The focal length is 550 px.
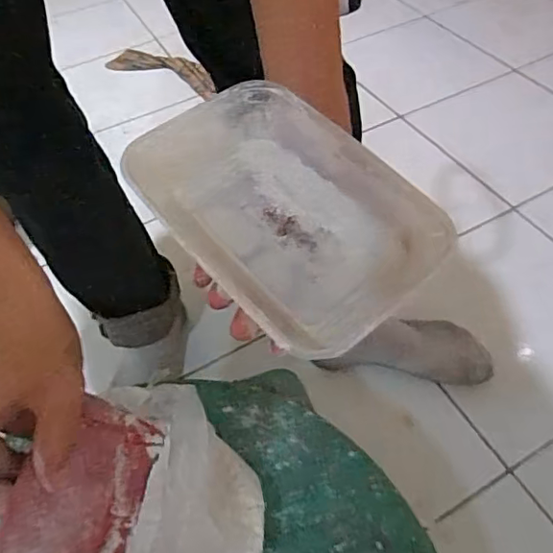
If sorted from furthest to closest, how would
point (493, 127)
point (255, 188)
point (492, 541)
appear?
point (493, 127)
point (492, 541)
point (255, 188)

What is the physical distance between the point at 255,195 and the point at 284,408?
17.0cm

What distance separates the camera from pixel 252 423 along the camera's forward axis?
41.9 cm

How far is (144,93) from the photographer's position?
1.240 meters

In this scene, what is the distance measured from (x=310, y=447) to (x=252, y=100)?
244 mm

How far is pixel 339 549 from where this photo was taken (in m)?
0.365

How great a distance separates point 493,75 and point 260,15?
1.175 meters

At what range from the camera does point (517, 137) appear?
122.2 centimetres

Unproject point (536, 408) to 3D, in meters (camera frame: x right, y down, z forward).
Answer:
(0.299, 0.149, 0.647)

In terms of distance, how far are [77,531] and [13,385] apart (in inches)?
4.28

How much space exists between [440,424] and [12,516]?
19.95 inches

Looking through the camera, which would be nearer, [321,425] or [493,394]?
[321,425]

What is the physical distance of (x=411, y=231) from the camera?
0.304m

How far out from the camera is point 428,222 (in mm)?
296

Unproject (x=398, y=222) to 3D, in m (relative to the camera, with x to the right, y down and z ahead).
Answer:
(0.070, -0.032, 0.310)

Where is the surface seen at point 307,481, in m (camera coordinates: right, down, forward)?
(0.022, 0.137, 0.390)

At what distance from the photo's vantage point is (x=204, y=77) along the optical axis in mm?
1135

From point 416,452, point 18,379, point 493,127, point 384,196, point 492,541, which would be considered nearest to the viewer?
point 18,379

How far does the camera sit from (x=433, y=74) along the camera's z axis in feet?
4.847

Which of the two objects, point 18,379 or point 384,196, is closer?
point 18,379

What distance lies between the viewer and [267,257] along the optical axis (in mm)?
330

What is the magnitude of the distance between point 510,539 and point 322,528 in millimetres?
333

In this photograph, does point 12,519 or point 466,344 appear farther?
point 466,344
